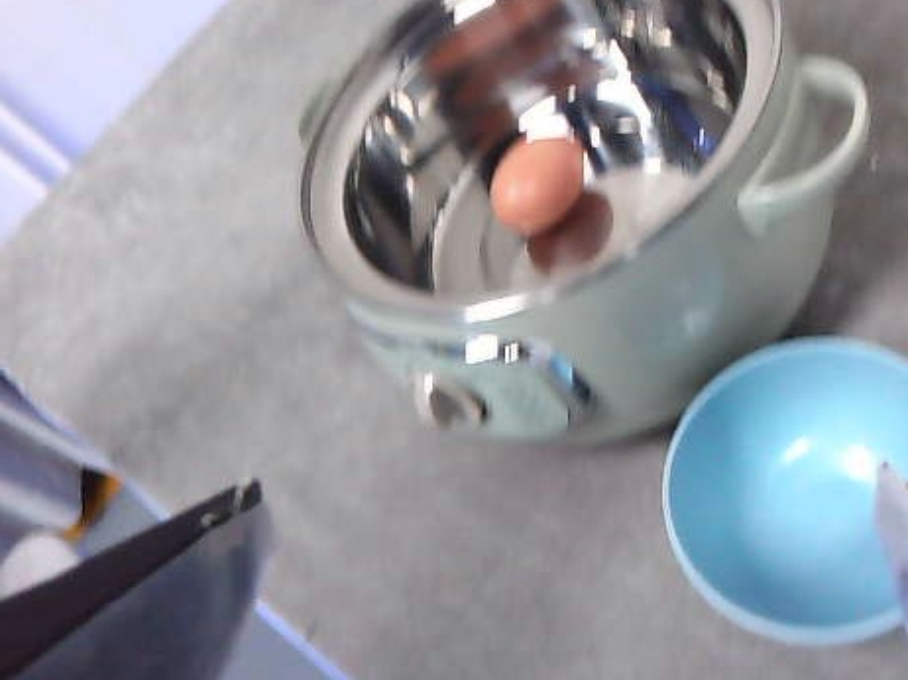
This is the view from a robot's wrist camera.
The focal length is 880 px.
### Give the along-axis distance from the fingertip plane to the brown egg seen at (537, 179).
32.9 cm.

### How far must the arm move sideways so the gripper is aligned with the brown egg seen at (537, 179)?
Left by 2.1 cm.

